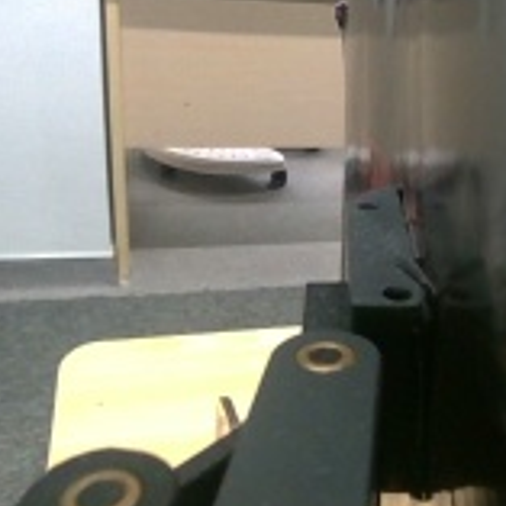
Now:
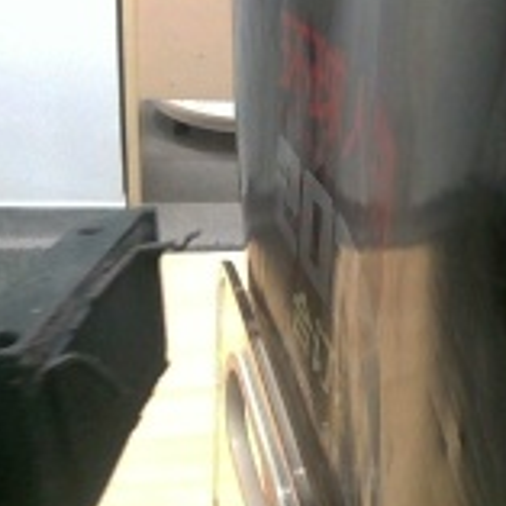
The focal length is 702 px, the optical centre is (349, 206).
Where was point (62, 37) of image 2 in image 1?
[48, 89]
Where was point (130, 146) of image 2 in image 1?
[117, 194]
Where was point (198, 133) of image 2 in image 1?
[183, 176]
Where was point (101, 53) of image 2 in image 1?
[87, 104]
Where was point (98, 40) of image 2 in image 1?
[83, 91]
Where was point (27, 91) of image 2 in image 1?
[13, 144]
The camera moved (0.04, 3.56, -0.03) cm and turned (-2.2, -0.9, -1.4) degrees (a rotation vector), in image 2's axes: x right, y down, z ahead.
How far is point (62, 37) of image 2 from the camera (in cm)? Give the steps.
In image 1: (48, 89)
Lens distortion: small
Corrected for the turn = (48, 89) rotated by (2.2, 0.9, 1.4) degrees = (62, 55)
Shift in y = 55 - 37 = 18 px
Pixels from centre = 55 - 206 = -151 px
Depth = (focal length * move down - pixels from centre * move ahead) / shift = (702 * 3.56 - (-151) * (-0.03)) / 18 = (2499.12 - 4.53) / 18 = 2494.59 / 18 = 138.6 cm
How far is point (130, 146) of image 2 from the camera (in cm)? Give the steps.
In image 1: (117, 194)
Lens distortion: small
Corrected for the turn = (117, 194) rotated by (2.2, 0.9, 1.4) degrees = (130, 162)
Shift in y = 162 - 146 = 16 px
Pixels from centre = 162 - 206 = -44 px
Depth = (focal length * move down - pixels from centre * move ahead) / shift = (702 * 3.56 - (-44) * (-0.03)) / 16 = (2499.12 - 1.32) / 16 = 2497.8 / 16 = 156.1 cm
